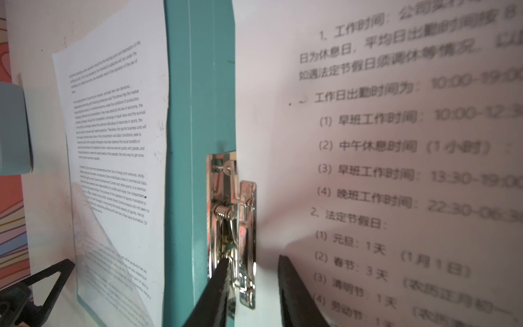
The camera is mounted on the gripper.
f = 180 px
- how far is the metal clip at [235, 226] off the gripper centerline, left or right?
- 0.008 m left
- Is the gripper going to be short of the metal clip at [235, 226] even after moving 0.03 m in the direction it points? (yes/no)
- no
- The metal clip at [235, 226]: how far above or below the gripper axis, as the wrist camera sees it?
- 0.009 m up
